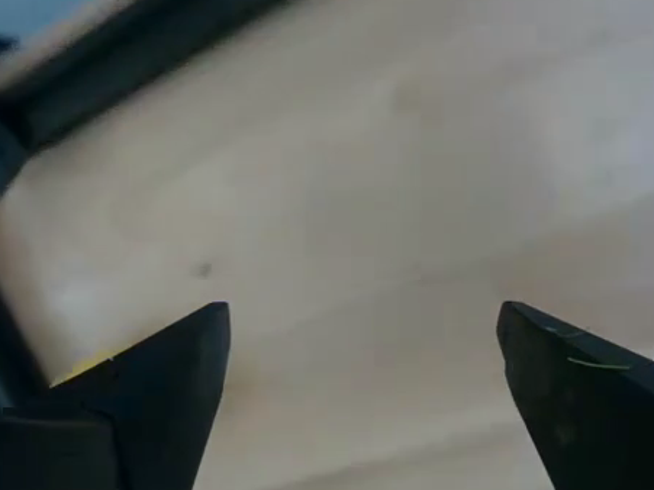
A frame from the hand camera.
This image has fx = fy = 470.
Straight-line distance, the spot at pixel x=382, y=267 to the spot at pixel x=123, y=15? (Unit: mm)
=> 120 mm
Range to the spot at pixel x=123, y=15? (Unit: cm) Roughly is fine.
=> 15 cm
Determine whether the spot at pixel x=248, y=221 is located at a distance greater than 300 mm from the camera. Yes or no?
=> no
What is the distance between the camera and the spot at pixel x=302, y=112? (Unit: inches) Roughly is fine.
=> 6 in
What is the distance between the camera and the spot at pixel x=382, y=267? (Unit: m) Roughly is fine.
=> 0.16 m
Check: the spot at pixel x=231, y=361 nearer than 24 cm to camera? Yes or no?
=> yes
